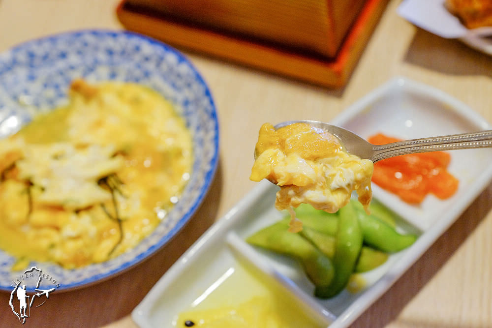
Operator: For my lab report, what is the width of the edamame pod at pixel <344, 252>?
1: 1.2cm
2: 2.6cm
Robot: 1: 1.2cm
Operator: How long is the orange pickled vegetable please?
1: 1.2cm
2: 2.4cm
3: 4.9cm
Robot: 3: 4.9cm
